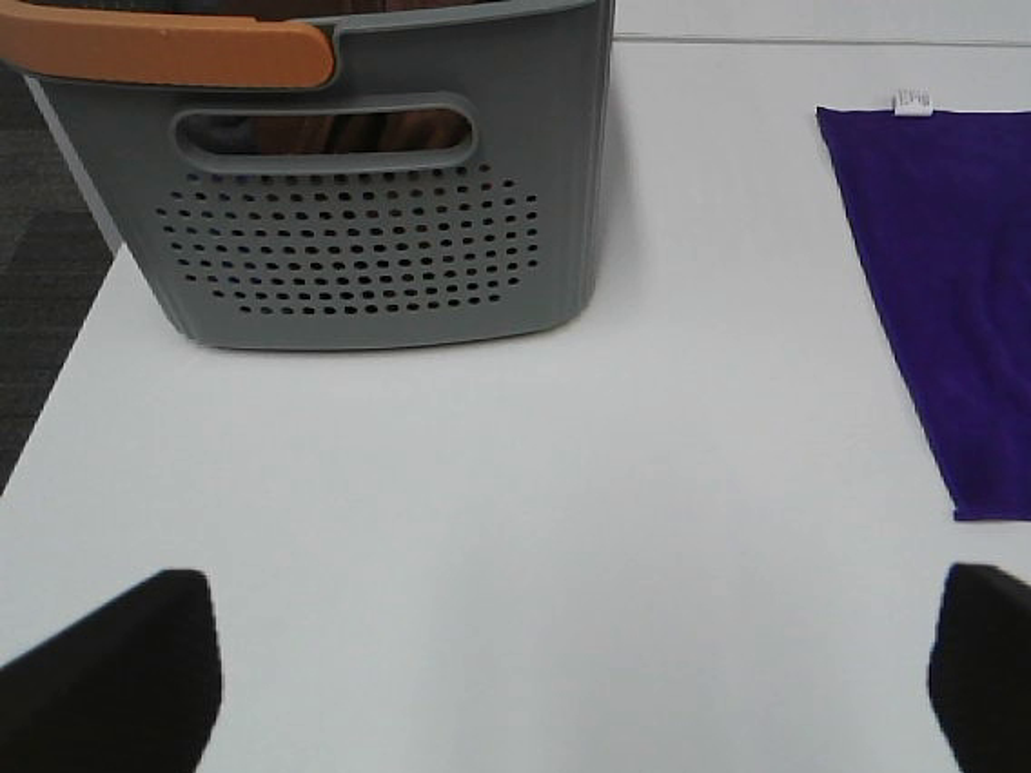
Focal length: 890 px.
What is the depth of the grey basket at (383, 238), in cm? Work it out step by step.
True size ≈ 21.8 cm
Edge pixels: (109, 207), (598, 159)
Size in pixels = √((598 − 109)² + (207 − 159)²) = 491 px
Depth = focal length × true size / size in pixels = 890 × 21.8 / 491 = 39.5 cm
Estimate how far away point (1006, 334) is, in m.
0.496
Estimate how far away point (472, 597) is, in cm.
39.0
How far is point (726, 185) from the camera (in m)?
0.578
